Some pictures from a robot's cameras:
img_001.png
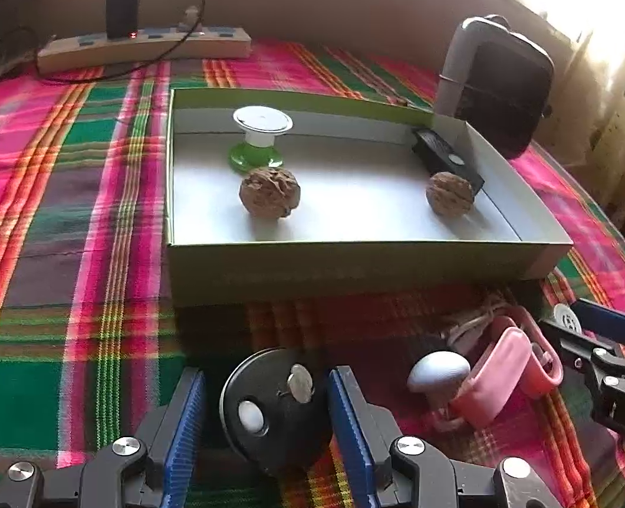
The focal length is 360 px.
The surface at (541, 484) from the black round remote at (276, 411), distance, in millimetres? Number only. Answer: 77
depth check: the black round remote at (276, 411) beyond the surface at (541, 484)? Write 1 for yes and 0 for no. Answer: 1
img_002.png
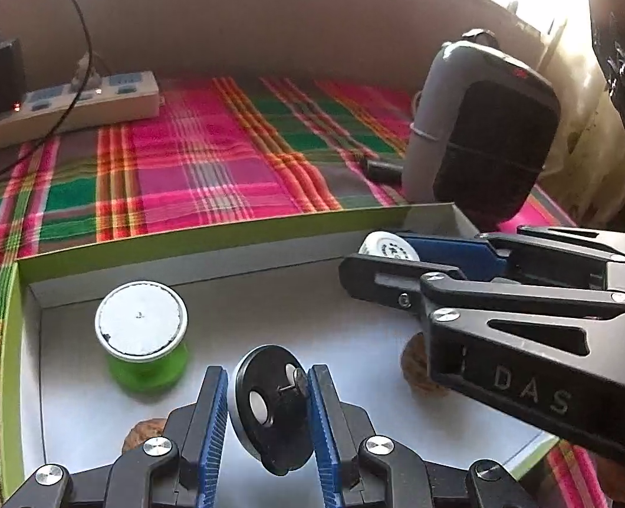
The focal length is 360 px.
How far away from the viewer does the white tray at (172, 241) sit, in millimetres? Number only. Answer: 148
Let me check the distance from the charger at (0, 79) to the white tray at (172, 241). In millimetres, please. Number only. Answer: 265
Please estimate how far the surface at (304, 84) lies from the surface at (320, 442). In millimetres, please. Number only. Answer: 448
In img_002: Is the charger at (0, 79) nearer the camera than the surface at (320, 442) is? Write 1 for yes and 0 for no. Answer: 0
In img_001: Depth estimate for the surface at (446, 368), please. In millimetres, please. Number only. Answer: 126
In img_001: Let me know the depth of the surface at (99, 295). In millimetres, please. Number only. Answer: 134
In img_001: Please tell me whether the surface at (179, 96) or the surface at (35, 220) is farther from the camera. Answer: surface at (179, 96)
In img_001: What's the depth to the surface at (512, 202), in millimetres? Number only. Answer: 247
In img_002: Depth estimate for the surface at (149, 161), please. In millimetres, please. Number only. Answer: 242
